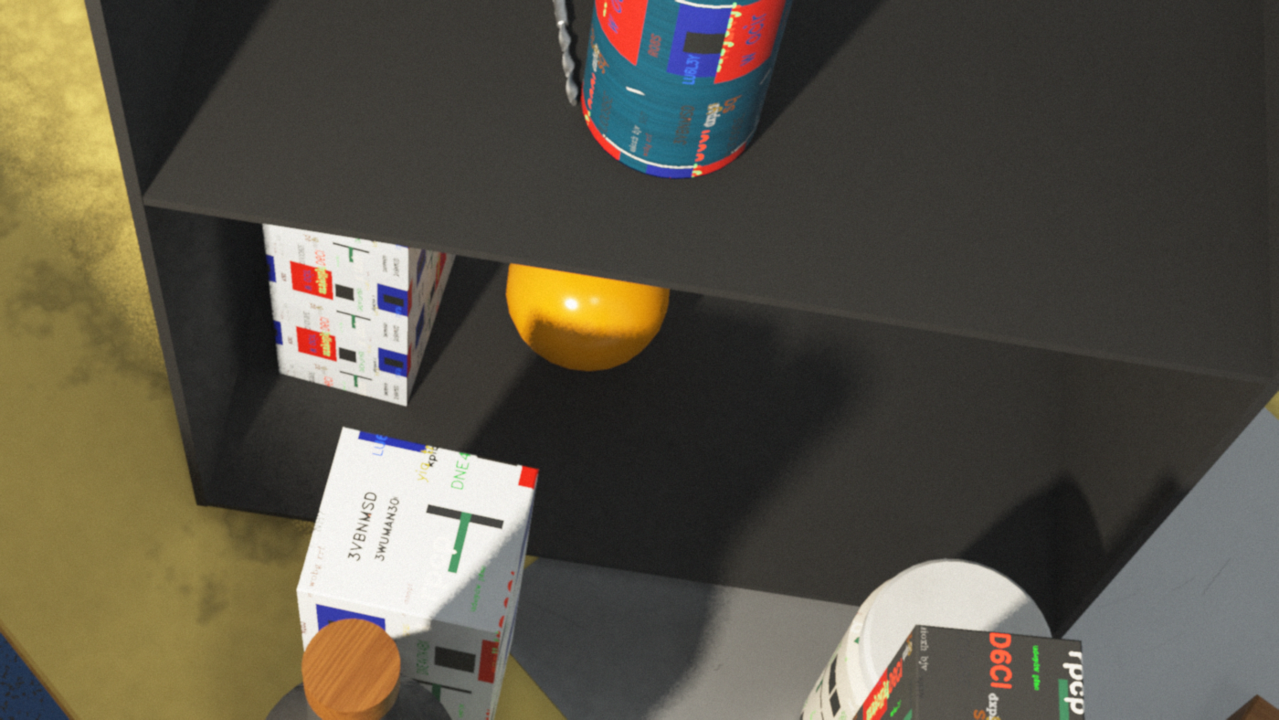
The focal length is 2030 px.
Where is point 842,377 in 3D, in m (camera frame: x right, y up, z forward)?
(0.102, -0.009, 1.024)

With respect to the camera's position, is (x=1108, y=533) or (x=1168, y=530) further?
(x=1168, y=530)

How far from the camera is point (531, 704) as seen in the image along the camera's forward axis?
0.938 metres

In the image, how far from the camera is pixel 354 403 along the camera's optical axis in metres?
0.988

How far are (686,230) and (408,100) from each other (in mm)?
113

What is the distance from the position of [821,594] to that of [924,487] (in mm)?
79

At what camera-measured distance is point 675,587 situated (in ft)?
3.176

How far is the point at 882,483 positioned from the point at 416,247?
1.166ft

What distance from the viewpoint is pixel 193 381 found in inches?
34.34

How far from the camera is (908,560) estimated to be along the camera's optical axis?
3.222ft

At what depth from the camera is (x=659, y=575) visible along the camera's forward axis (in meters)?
0.969

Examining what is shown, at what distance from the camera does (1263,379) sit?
2.401 feet

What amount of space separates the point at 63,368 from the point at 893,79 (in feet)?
1.471

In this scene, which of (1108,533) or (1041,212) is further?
(1108,533)

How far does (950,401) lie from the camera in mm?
1024

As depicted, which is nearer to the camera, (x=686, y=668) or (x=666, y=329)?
(x=686, y=668)

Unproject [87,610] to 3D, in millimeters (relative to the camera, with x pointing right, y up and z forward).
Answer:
(-254, -115, 935)
